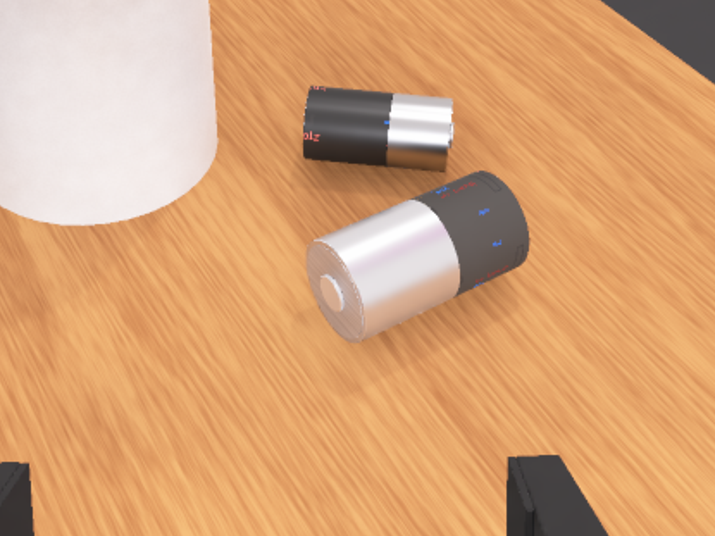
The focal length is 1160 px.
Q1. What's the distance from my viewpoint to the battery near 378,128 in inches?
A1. About 15.4 inches.

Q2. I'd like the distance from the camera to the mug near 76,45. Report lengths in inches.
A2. About 13.2 inches.

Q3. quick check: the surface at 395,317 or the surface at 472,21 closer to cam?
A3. The surface at 395,317.

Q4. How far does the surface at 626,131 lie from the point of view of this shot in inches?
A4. About 16.9 inches.

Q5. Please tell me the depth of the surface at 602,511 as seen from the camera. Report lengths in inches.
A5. About 12.2 inches.

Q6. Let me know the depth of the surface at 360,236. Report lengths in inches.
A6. About 13.2 inches.

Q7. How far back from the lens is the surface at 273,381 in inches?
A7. About 13.3 inches.

